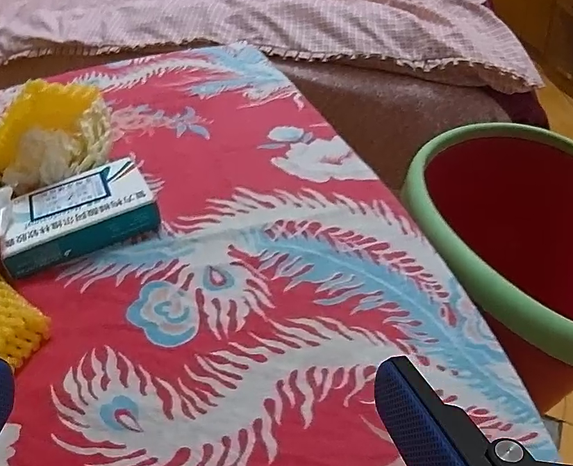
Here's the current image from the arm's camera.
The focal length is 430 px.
<question>Which is nearer to us in this shot, the cloth at <208, 247> or pixel <510, 186>? Answer in JSON.</question>
<answer>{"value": "cloth at <208, 247>"}</answer>
<question>Work out how far pixel <143, 46> is from the camera's viewpoint. (Unit: centimeters) Answer in JSON.</question>
<answer>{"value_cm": 78.0}</answer>
<question>Checking: how far is the teal-and-white box at <80, 222> from my camera right now, in centimeters? Answer in JSON.</question>
<answer>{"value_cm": 20.3}</answer>
<question>Estimate the camera's range to pixel <544, 215>. (Unit: centimeters) Answer in JSON.</question>
<answer>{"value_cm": 38.9}</answer>
<question>Say the depth of pixel <494, 186>. (Unit: centimeters) Answer in JSON.</question>
<answer>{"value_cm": 39.3}</answer>
